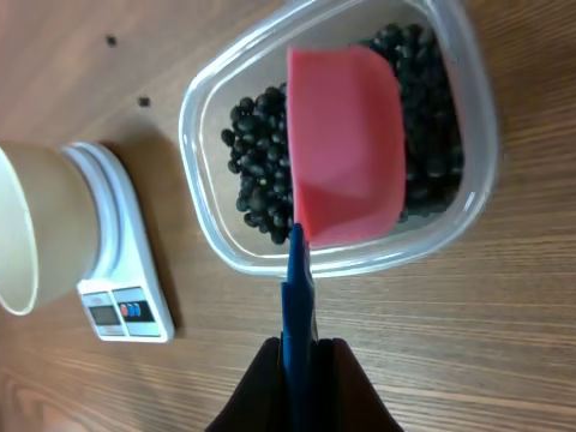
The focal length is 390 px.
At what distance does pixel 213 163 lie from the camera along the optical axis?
0.232m

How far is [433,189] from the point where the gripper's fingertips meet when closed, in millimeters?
107

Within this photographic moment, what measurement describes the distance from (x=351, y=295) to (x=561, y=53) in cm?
17.8

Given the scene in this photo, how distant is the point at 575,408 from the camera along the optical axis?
187 millimetres

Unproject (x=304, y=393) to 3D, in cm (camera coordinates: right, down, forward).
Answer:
(0.3, 3.3, 7.3)

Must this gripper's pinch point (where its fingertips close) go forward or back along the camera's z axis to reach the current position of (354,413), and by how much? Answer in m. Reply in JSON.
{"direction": "back", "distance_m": 0.035}

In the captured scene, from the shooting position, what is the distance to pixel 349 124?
5.17 inches

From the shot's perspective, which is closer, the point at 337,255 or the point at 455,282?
the point at 337,255

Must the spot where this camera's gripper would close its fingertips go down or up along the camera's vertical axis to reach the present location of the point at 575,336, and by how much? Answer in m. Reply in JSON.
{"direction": "down", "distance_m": 0.025}

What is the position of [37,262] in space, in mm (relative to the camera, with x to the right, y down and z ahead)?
(-203, 37, 325)

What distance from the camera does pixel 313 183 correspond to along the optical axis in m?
0.131

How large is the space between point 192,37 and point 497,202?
0.844ft

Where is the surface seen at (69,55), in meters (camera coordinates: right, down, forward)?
(-0.243, -0.178, 0.442)

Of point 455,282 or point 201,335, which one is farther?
point 201,335

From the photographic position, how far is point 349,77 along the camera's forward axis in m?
0.134

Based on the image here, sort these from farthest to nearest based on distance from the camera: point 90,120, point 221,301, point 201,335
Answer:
point 90,120, point 201,335, point 221,301

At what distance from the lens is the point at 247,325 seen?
0.334 m

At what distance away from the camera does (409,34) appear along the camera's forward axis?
0.167 meters

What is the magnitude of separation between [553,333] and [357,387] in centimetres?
17.3

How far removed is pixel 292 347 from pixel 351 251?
0.341 ft

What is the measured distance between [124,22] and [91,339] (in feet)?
1.327

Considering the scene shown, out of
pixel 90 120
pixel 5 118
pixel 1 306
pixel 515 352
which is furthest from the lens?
pixel 1 306

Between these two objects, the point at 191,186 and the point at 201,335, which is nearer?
the point at 191,186

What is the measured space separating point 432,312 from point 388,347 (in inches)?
1.66

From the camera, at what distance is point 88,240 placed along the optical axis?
36.6 centimetres

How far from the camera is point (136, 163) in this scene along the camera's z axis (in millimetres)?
394

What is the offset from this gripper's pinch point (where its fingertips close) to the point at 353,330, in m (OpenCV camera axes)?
(0.040, 0.044, 0.171)
